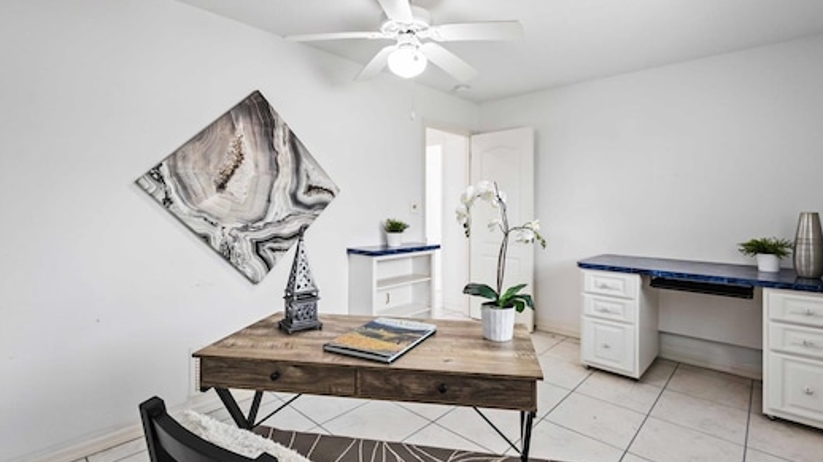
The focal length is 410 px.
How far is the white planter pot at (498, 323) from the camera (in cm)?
171.7
